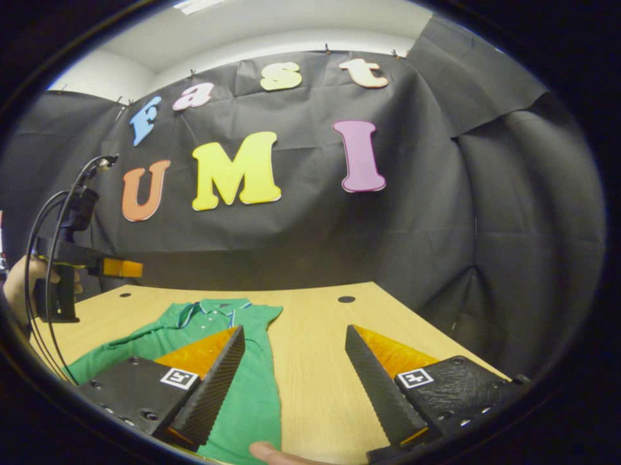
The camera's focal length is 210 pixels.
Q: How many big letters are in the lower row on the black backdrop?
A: There are three letters in the lower row.
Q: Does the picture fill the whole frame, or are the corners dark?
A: The corners are dark because the wide-angle view is rounded.
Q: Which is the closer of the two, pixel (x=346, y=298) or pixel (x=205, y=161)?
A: pixel (x=346, y=298)
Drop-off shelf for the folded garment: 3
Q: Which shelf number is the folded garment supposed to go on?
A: Shelf 3
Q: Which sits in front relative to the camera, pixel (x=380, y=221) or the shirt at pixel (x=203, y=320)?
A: the shirt at pixel (x=203, y=320)
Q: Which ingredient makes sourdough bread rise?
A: A sourdough starter (wild yeast)
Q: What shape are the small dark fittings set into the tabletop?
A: Round
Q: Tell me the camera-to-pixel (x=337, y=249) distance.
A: 27.7 in
